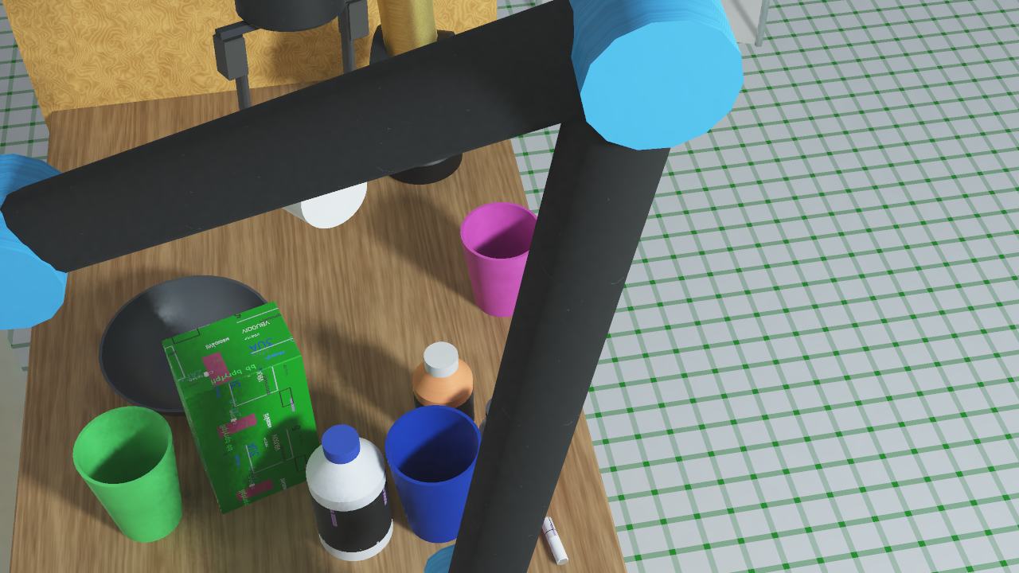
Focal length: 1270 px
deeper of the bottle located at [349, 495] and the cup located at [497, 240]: The cup
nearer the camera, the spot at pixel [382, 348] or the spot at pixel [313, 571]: The spot at pixel [313, 571]
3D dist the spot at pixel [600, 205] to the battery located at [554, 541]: 23.2 inches
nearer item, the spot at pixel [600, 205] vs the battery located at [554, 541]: The spot at pixel [600, 205]
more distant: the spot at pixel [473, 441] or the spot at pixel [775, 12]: The spot at pixel [775, 12]
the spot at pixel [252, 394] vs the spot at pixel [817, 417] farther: The spot at pixel [817, 417]
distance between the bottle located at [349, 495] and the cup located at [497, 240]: 14.0 inches
